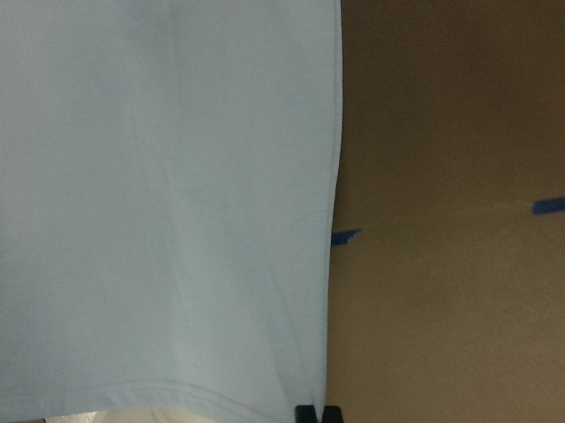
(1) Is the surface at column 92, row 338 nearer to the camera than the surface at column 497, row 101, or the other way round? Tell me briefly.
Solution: The surface at column 497, row 101, I think.
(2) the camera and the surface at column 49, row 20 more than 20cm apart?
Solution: yes
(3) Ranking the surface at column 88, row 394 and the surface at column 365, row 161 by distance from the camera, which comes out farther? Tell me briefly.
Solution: It would be the surface at column 88, row 394.
